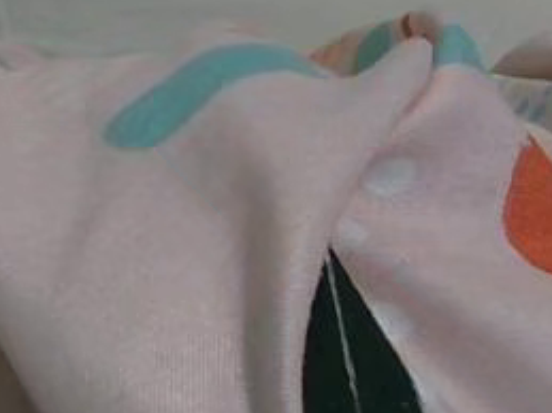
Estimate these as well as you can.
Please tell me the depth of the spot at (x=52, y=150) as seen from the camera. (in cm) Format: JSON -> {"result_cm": 10.9}
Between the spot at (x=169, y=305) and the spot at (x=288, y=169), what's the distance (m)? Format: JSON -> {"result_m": 0.022}
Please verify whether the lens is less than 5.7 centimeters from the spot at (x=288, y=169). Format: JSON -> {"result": false}
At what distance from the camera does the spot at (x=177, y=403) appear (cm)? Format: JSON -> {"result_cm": 7.1}
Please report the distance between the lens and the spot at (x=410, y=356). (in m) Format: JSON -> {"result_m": 0.095}
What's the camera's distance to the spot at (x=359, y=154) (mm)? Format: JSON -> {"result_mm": 101}
